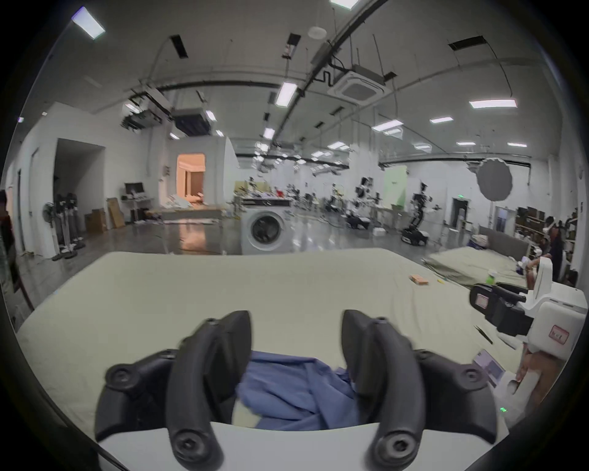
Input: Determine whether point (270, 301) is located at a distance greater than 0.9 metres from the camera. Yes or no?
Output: No
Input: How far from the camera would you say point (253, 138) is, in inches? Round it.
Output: It's roughly 315 inches from the lens.
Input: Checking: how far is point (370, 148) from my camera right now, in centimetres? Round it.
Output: Point (370, 148) sits about 643 centimetres away.
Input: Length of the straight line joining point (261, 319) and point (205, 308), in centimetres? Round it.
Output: They're about 19 centimetres apart.
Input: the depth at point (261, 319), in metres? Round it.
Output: 0.46 metres or so.
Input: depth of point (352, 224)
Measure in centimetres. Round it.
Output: Point (352, 224) sits about 485 centimetres away.
